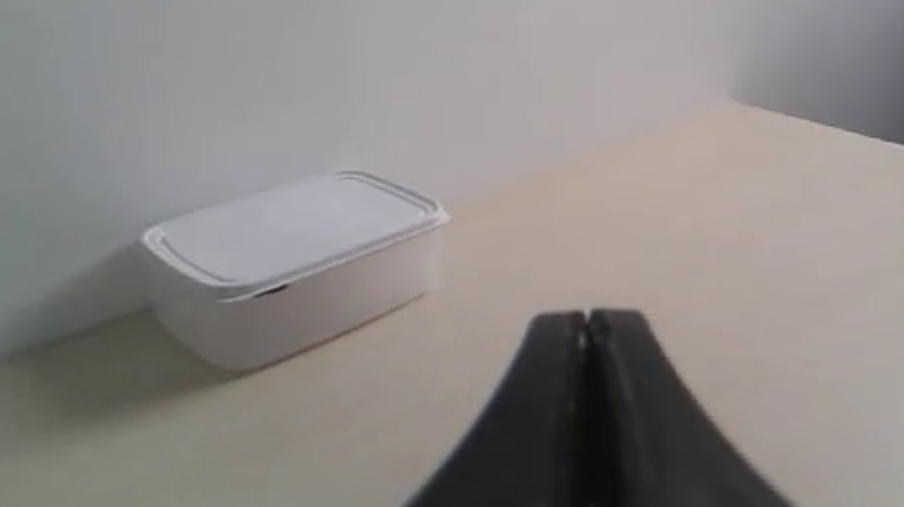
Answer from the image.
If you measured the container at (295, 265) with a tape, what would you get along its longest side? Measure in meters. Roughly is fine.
0.20 m.

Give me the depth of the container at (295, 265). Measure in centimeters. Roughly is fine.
62 cm.

